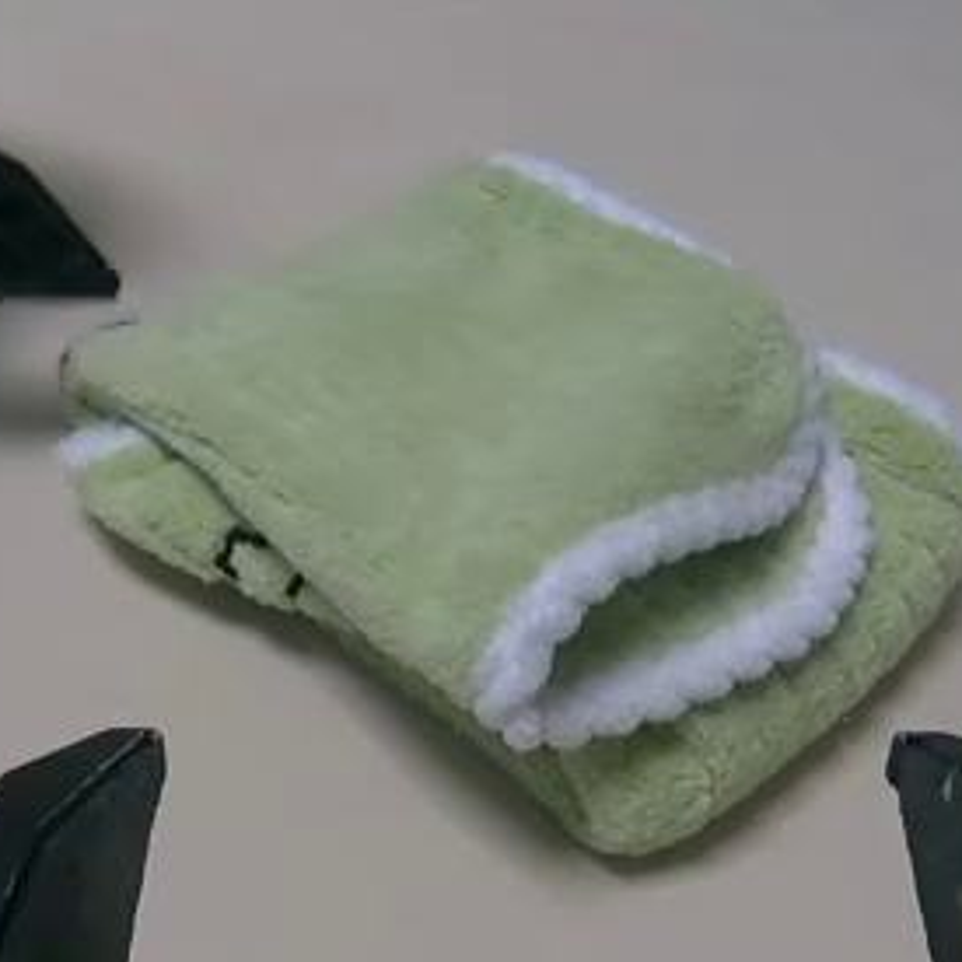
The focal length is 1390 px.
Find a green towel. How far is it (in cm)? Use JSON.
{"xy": [515, 442], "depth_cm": 24.0}
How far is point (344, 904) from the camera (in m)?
0.218
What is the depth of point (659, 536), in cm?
21.5
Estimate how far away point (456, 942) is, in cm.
21.4
